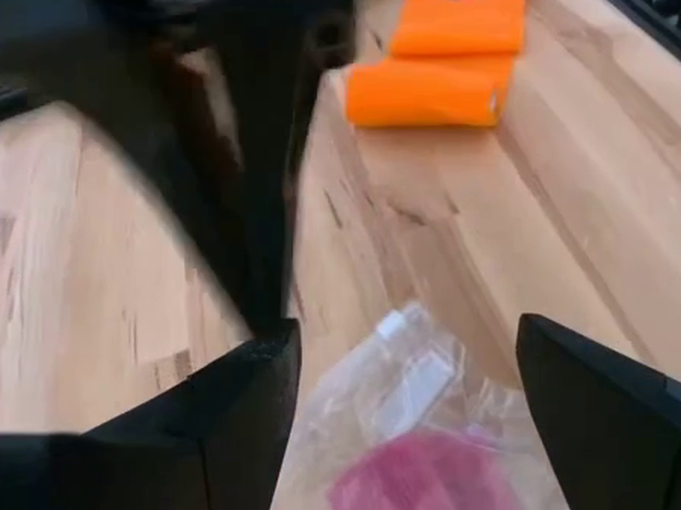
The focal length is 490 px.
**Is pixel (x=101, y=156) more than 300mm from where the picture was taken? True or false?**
true

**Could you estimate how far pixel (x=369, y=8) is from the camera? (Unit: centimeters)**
It's roughly 46.6cm from the lens.

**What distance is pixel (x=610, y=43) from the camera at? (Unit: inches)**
The camera is 14.0in from pixel (x=610, y=43).

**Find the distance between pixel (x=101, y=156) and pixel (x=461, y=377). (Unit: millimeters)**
Somewhere around 352mm.

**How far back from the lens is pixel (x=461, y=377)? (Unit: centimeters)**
24.3cm, roughly.

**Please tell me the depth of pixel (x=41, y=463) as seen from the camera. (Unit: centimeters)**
Roughly 3.6cm.

